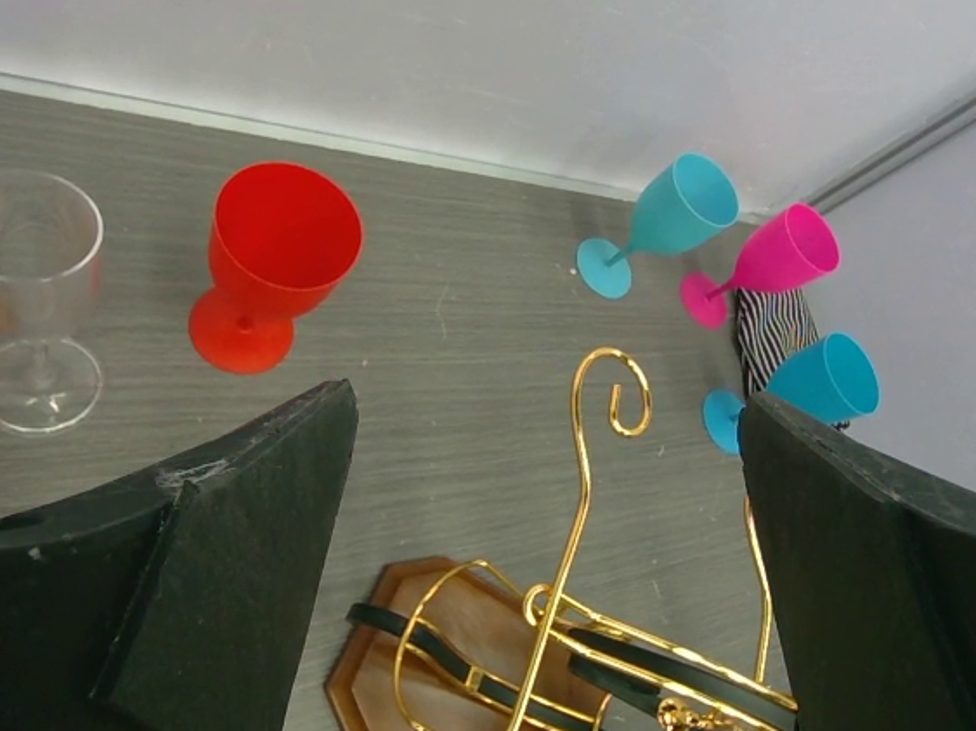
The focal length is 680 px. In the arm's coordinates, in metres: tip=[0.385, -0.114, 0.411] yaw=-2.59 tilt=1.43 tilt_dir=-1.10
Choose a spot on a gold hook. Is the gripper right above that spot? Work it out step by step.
Gold hook: at (552, 595)
Where the gripper would land: (229, 601)
Error right in the picture ≈ 0.080 m
Error up in the picture ≈ -0.020 m
Picture right, in the arm's axes = (cos(yaw), sin(yaw)) = (cos(-2.59), sin(-2.59)) = (-0.852, -0.524)
Picture up, in the arm's axes = (-sin(yaw), cos(yaw)) = (0.524, -0.852)
Move = error right × picture right + error up × picture up = 0.080 × (-0.852, -0.524) + (-0.020) × (0.524, -0.852) = (-0.079, -0.025) m
New position = tip + move = (0.385, -0.114) + (-0.079, -0.025) = (0.306, -0.139) m
Distance to move = √((-0.079)² + (-0.025)²) = 0.083 m
Lined up (within 0.02 m)? 0.083 ≥ 0.02, so no
